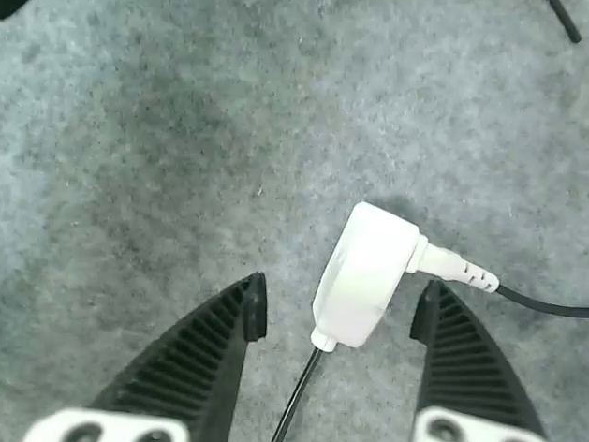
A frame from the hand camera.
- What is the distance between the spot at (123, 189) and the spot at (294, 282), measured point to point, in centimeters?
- 8.0 centimeters
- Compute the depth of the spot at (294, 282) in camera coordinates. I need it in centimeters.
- 17.8 centimeters
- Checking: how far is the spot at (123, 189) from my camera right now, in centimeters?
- 17.2 centimeters
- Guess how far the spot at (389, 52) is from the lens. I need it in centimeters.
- 17.8 centimeters
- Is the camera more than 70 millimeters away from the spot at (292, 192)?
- Yes
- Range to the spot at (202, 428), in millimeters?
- 77 millimeters
